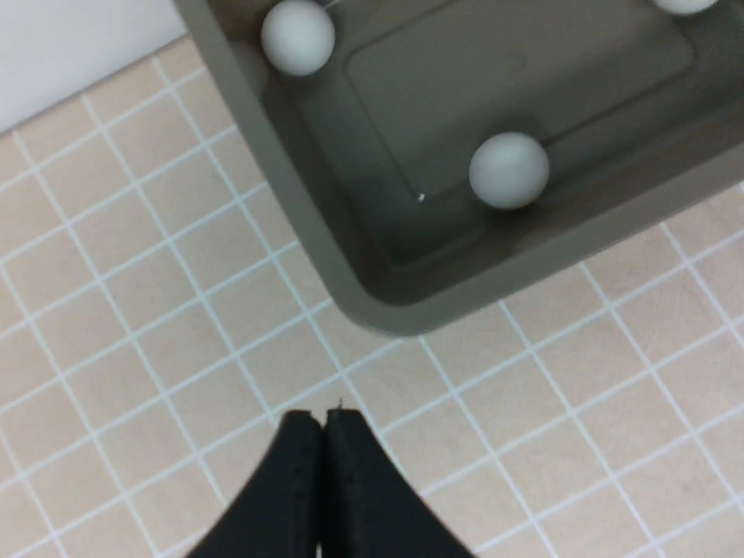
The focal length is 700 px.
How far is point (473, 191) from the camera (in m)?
0.39
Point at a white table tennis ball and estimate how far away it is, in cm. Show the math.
Pixel: (508, 165)
Edge pixels: (470, 170), (549, 170)
Size in pixels = 549 - 470 = 79 px
Actual size ≈ 4.1 cm
Distance from the camera = focal length · actual size / size in pixels = 700 · 4.1 / 79 = 36.3 cm
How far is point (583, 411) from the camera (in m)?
0.38
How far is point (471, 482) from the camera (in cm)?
37.9
